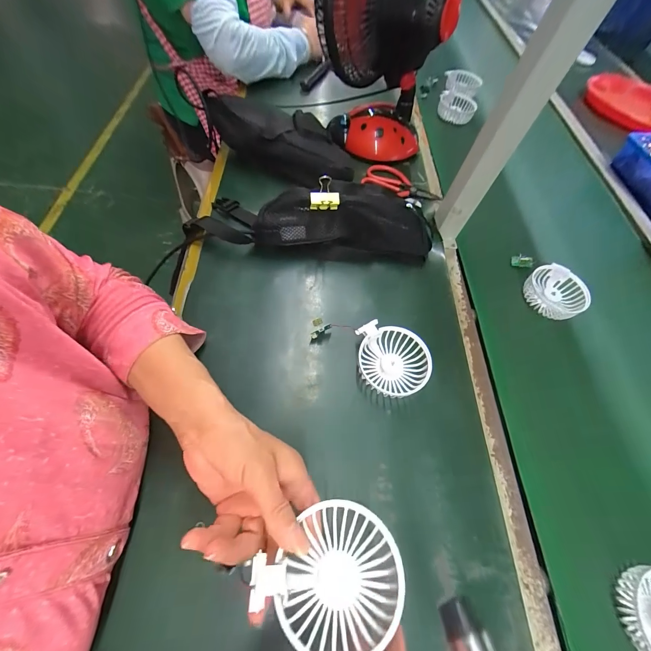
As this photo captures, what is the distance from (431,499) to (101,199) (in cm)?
195.1

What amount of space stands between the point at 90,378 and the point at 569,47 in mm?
552

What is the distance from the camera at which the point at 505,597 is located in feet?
0.954

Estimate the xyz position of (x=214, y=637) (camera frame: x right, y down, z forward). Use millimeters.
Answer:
(-103, 290, 278)

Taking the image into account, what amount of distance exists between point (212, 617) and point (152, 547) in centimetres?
8.7

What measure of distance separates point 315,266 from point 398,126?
1.116 ft

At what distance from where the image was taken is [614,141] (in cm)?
90.9

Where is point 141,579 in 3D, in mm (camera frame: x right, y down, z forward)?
(-177, 244, 288)

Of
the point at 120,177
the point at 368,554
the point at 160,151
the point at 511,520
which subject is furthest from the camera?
the point at 120,177

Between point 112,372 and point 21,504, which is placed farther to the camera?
point 112,372

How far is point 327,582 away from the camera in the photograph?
0.228 meters

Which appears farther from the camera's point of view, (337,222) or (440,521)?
(337,222)

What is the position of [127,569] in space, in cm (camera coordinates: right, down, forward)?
(-18.9, 23.3, 28.6)

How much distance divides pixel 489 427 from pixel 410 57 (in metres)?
0.578

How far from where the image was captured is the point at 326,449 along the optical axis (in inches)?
13.77

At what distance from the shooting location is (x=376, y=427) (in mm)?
362

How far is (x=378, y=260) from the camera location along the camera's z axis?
1.553ft

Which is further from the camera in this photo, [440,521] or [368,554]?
[440,521]

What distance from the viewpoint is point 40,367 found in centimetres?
23.3

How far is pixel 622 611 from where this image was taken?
298 mm

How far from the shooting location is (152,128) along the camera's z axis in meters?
1.272

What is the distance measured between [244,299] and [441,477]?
0.341m

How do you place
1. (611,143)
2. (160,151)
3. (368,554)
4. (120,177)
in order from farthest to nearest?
(120,177) → (160,151) → (611,143) → (368,554)
